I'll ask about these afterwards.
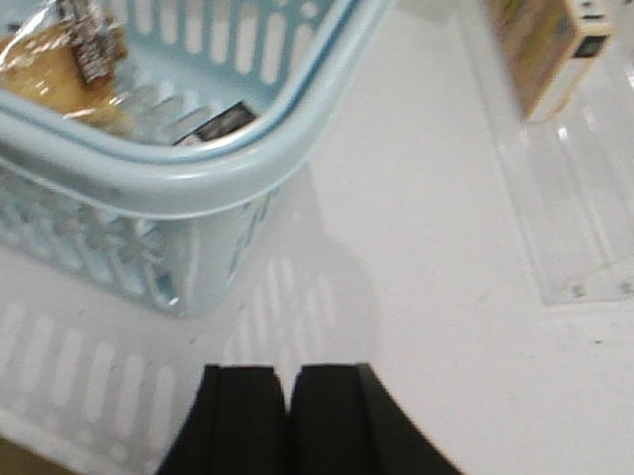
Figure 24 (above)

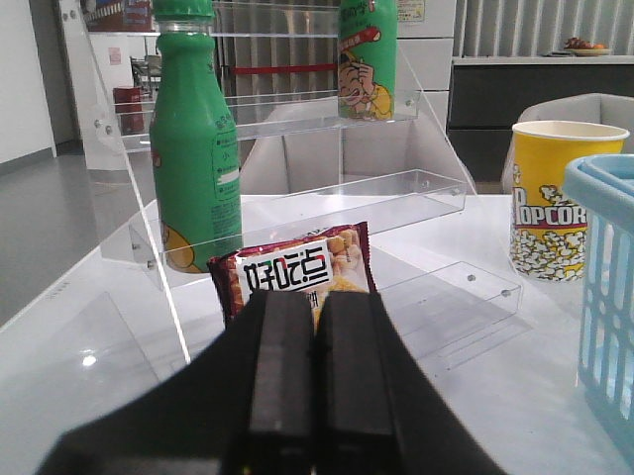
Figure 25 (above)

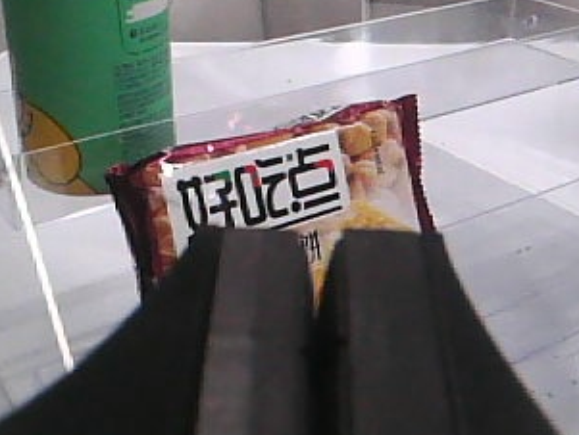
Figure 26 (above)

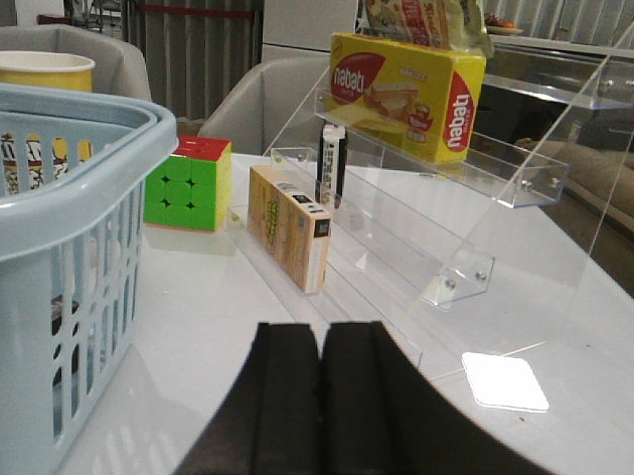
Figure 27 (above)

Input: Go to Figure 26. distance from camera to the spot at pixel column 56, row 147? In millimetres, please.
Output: 373 mm.
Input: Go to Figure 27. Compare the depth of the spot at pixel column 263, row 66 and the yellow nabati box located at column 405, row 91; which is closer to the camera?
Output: The yellow nabati box located at column 405, row 91.
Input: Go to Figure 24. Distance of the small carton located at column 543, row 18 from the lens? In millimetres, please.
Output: 451 mm.
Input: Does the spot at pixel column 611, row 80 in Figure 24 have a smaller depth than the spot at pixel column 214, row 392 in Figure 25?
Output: No.
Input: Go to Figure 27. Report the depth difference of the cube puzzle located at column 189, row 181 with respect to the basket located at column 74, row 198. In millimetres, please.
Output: 366 mm.
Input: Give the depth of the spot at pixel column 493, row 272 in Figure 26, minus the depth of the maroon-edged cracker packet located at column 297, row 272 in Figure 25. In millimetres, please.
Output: 155 mm.
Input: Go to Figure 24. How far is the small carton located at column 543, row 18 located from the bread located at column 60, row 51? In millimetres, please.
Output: 312 mm.
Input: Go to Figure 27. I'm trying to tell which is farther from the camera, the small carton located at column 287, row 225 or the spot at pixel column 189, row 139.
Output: The spot at pixel column 189, row 139.
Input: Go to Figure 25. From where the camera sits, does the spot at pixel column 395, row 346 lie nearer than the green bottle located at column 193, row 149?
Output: Yes.
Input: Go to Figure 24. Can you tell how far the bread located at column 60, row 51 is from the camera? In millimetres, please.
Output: 388 mm.
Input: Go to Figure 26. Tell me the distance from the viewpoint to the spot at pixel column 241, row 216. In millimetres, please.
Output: 369 mm.
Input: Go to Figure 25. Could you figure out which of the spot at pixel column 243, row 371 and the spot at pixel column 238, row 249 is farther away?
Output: The spot at pixel column 238, row 249.
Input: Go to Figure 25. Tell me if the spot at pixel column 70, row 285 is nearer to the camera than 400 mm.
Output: No.
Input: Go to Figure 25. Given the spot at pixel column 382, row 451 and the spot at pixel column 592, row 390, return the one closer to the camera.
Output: The spot at pixel column 382, row 451.
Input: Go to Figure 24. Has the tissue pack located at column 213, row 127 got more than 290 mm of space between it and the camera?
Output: Yes.
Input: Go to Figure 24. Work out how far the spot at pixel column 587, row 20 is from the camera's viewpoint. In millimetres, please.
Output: 416 mm.
